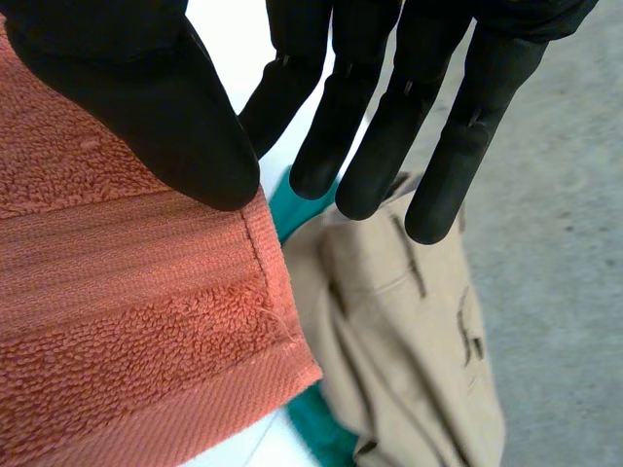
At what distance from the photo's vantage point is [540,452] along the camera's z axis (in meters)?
0.714

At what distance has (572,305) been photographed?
0.585 meters

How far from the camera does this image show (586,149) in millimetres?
500

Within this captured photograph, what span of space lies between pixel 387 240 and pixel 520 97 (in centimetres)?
43.8

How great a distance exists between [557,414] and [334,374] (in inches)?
26.79

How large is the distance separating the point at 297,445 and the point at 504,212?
484 millimetres

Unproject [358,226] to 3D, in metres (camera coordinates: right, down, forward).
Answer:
(0.024, -0.002, 0.185)

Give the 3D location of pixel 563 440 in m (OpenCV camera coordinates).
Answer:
(0.459, 0.378, 0.684)

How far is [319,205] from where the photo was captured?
319mm

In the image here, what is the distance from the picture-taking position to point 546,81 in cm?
49.0

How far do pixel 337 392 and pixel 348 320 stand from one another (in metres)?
0.038

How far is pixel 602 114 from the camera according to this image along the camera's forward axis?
18.87 inches

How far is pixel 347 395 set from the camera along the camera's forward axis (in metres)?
0.200

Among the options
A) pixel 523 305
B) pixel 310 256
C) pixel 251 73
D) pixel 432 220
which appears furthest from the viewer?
pixel 523 305

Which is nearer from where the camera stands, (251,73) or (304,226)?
(304,226)

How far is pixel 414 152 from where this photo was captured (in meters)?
0.595

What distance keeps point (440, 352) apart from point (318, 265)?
0.080 m

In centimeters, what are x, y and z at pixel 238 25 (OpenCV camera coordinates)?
(-6.5, -19.2, 35.7)

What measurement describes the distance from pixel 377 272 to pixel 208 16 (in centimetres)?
27.0

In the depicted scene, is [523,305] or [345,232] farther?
[523,305]

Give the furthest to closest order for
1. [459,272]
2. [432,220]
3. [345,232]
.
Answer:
[459,272] → [345,232] → [432,220]

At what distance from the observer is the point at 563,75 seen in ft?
1.575

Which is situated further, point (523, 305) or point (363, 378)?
point (523, 305)
